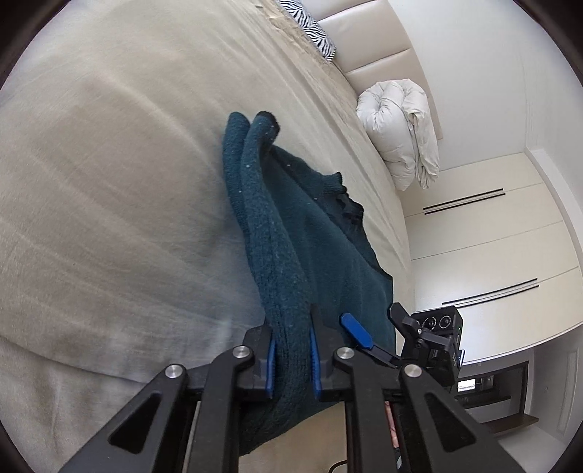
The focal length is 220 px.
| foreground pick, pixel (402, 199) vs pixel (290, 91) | pixel (290, 91) |
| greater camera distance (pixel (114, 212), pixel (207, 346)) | pixel (207, 346) |
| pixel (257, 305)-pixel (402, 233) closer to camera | pixel (257, 305) |
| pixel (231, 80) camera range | 16 centimetres |
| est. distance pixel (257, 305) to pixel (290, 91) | 31 centimetres |
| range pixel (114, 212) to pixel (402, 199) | 244 centimetres |
